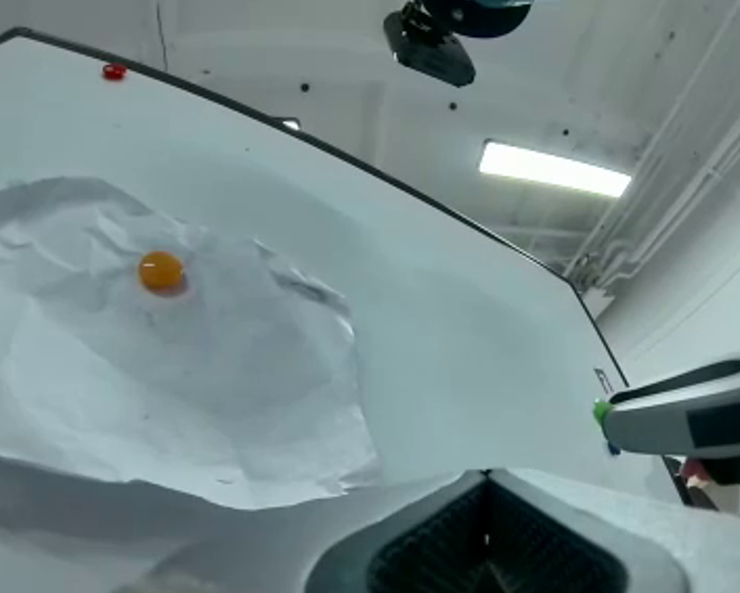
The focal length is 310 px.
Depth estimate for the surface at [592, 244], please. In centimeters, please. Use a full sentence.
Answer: From where the picture was taken, the surface at [592, 244] is about 270.2 cm away.
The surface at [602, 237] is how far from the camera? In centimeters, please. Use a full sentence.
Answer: From the lens, the surface at [602, 237] is about 266.8 cm away.
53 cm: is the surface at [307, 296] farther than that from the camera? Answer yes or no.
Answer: No
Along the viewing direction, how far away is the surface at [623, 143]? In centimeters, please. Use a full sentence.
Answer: The distance from the camera to the surface at [623, 143] is 230.1 cm.
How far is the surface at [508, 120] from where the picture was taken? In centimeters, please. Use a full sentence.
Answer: Looking through the camera, the surface at [508, 120] is about 228.6 cm away.
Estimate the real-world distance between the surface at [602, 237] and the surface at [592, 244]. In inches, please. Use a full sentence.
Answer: From the surface at [602, 237] to the surface at [592, 244] it is 5.8 in.
